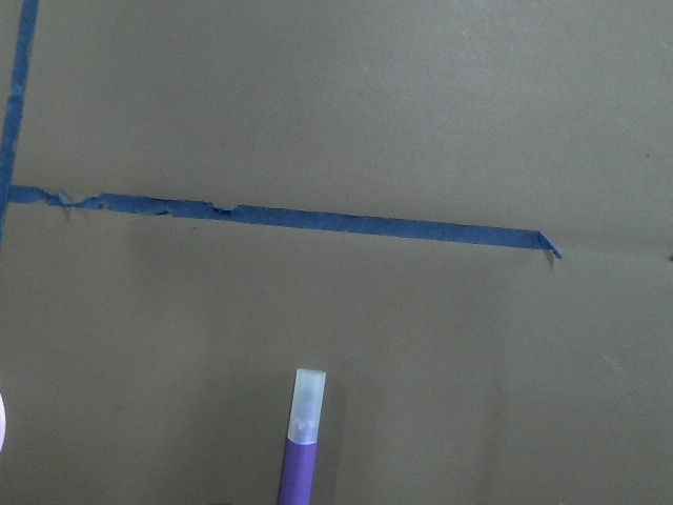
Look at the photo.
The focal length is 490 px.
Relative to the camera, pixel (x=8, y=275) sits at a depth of 10.9 inches.
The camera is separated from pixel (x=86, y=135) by 11.1 inches.
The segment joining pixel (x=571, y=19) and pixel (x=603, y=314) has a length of 6.6 inches.
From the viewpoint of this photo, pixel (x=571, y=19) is 10.9 inches away.
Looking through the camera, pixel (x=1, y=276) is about 10.9 inches away.
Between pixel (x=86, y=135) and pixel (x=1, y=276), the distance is 3.7 inches.
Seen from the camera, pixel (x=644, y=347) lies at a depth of 10.2 inches.
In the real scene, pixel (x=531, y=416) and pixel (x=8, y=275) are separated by 11.8 inches, point to point.
